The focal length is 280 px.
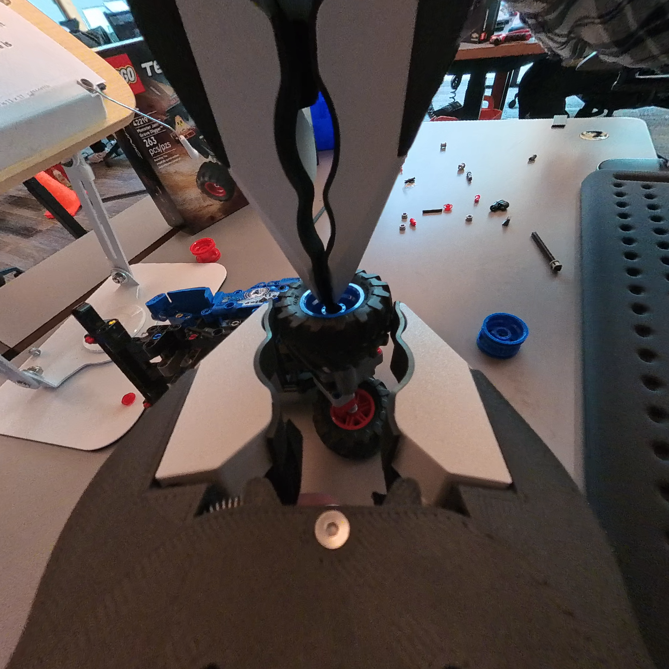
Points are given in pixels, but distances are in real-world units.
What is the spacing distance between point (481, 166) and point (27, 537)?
1.998ft

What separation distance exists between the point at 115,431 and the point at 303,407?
15.1 cm

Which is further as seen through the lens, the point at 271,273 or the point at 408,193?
the point at 408,193

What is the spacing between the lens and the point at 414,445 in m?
0.07

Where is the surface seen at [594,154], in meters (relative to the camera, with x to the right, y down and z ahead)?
(0.358, -0.247, 0.385)

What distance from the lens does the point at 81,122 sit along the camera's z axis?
210mm

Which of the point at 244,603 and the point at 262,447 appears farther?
the point at 262,447

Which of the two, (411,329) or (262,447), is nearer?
(262,447)

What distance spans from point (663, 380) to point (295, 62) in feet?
0.82

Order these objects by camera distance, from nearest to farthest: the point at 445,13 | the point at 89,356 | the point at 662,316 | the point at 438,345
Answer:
the point at 445,13 < the point at 438,345 < the point at 662,316 < the point at 89,356

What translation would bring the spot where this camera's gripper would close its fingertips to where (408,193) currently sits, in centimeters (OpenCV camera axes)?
(10.4, -18.2, 24.2)

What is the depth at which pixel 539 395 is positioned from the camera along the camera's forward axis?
0.20 meters

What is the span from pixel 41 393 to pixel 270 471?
245mm

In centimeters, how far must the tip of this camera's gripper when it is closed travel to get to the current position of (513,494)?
11.2

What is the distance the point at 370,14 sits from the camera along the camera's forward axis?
0.07m

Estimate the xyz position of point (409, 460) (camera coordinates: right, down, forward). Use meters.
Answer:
(0.018, 0.031, 0.068)

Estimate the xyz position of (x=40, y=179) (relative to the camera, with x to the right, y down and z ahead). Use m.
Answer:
(-2.321, -1.226, 2.217)

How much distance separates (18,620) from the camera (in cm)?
15.8

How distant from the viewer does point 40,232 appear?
229.5 centimetres

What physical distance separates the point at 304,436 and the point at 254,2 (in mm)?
203

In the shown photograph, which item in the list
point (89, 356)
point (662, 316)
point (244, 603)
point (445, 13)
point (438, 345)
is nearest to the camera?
point (244, 603)

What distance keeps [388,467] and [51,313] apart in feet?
1.39

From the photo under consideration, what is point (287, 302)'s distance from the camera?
13.0 cm

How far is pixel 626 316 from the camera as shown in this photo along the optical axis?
0.657 ft

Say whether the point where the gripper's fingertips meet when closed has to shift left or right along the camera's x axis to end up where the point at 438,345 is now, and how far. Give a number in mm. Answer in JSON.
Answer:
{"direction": "right", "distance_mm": 38}

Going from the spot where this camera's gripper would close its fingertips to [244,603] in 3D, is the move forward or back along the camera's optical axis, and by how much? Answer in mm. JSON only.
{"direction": "back", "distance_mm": 111}

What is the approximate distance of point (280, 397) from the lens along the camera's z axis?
0.731 ft
